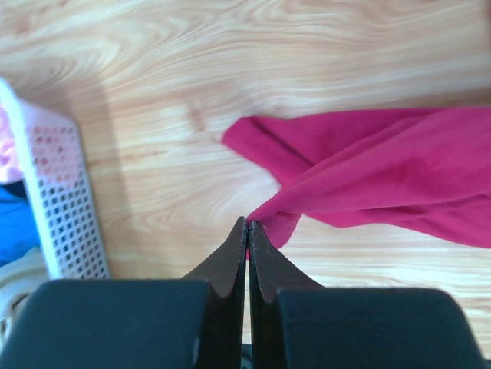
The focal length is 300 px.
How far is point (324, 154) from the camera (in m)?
0.290
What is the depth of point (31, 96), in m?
0.382
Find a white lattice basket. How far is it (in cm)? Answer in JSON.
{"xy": [48, 146], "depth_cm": 30.6}
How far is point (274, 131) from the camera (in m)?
0.307
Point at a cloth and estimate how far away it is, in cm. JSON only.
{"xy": [408, 168], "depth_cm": 25.9}
